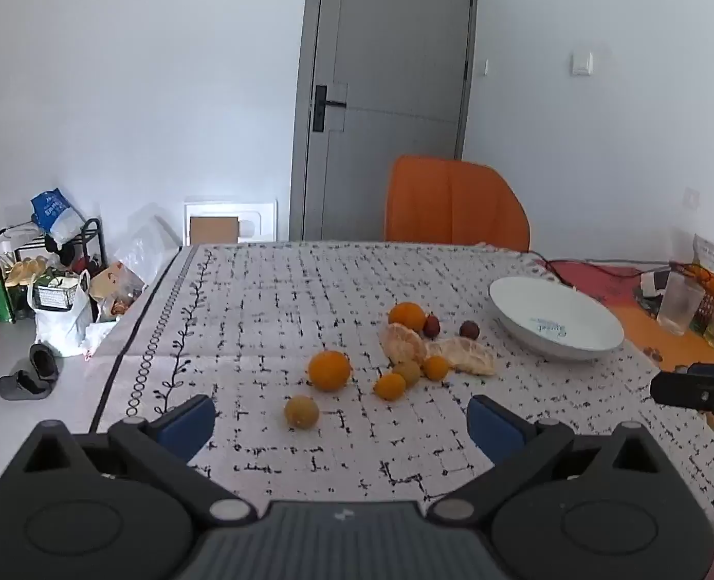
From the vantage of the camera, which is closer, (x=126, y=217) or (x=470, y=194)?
(x=470, y=194)

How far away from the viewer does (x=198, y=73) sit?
1.48 m

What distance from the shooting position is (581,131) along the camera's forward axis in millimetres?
1107

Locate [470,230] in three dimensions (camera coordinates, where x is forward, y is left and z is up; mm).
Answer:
(1068, -327, 174)

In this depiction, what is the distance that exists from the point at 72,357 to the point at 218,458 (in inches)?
66.98

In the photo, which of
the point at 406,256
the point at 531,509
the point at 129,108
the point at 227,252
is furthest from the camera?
the point at 129,108

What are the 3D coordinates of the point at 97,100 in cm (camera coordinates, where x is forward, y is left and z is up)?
(138.1, 125.0, 95.0)

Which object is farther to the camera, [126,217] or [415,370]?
[126,217]

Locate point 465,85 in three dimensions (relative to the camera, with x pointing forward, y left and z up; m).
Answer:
(1.779, -0.587, 1.099)

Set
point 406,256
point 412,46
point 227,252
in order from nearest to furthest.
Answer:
1. point 227,252
2. point 406,256
3. point 412,46

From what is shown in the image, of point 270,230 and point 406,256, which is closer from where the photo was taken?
point 406,256

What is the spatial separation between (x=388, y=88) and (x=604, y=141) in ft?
3.59

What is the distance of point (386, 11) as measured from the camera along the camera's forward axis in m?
1.53

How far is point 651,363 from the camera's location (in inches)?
16.24

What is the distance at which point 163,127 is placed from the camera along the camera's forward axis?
61.00 inches

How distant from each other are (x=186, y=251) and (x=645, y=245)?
3.901 ft

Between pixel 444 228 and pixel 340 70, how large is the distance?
3.644 ft

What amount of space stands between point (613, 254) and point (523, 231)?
13.46 inches

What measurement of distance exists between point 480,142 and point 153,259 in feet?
5.51

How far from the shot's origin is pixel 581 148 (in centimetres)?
112.0

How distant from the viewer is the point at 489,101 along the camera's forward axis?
1636 mm

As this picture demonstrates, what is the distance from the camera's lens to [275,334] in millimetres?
411

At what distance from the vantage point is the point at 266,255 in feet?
2.07
